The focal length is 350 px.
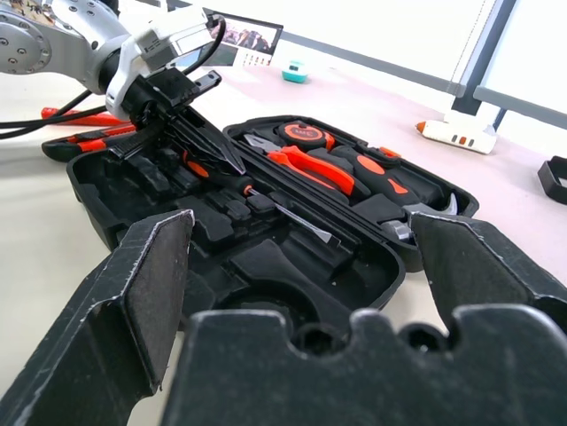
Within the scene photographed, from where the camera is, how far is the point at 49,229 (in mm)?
248

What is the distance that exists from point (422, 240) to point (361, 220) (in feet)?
0.56

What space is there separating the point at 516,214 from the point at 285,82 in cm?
51.3

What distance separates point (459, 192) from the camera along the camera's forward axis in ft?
1.09

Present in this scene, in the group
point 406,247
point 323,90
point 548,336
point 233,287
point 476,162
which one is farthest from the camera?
point 323,90

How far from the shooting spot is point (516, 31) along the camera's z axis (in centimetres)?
74.4

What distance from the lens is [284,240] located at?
260mm

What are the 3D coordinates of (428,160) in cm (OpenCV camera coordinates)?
(20.8, -7.2, 49.0)

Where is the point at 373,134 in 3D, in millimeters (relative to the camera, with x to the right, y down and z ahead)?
(144, -119, 541)

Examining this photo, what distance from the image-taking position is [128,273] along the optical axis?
0.06m

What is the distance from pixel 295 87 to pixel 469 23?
1.418 feet

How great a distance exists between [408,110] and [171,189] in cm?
59.9

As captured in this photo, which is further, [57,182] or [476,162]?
[476,162]

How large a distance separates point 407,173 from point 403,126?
271 mm

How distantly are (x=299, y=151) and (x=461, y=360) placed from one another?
318 millimetres

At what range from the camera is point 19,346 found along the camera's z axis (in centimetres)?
17.5

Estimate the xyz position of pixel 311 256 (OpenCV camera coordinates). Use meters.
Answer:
(0.022, 0.032, 0.249)

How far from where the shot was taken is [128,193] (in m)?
0.28

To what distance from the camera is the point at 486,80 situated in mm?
795

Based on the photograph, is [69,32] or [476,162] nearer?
[69,32]

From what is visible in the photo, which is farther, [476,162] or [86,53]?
[476,162]

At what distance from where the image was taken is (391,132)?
564mm

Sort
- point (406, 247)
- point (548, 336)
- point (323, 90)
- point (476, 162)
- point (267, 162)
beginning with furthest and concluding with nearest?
point (323, 90) > point (476, 162) > point (267, 162) > point (406, 247) > point (548, 336)
